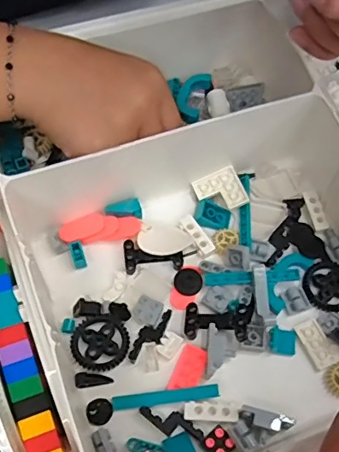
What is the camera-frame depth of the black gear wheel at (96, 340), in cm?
32.4
